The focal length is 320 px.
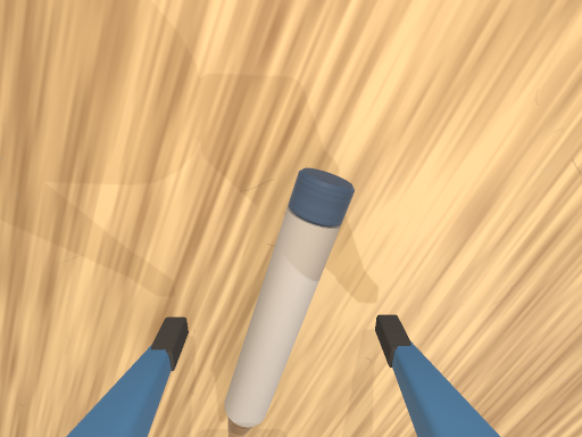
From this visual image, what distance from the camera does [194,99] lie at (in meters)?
0.09

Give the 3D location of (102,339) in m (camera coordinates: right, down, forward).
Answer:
(-0.075, 0.048, 0.128)

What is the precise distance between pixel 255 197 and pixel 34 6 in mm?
78

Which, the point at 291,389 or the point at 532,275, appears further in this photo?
the point at 291,389

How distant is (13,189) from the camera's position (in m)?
0.10

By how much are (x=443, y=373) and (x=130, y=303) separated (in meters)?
0.13

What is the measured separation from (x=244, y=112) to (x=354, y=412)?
131mm

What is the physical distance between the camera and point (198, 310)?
0.12 meters

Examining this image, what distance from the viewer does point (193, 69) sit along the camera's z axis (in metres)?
0.09

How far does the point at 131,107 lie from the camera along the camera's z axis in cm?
9.6

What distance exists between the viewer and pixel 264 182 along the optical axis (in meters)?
0.10

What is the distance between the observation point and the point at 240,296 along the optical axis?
0.12 meters

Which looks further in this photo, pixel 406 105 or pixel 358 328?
pixel 358 328

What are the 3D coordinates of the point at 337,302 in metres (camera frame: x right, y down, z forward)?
(0.017, 0.031, 0.120)

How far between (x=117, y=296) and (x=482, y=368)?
146mm

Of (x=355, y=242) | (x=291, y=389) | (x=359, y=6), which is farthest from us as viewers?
(x=291, y=389)

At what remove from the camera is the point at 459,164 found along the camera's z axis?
100 millimetres
